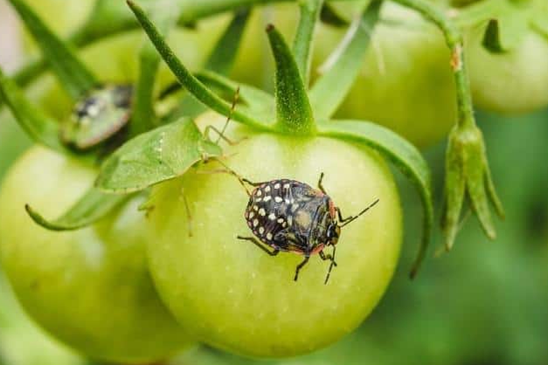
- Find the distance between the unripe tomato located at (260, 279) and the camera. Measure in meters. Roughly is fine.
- 0.18 m, roughly.
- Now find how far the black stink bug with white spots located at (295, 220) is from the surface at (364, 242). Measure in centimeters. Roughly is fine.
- About 1 cm, straight-line.
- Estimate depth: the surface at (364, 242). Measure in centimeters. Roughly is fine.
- 18 cm, roughly.
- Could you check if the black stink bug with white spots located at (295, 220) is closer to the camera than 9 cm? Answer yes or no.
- No
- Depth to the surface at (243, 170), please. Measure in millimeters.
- It's roughly 174 mm from the lens.
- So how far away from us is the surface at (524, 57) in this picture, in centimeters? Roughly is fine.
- The surface at (524, 57) sits about 19 cm away.
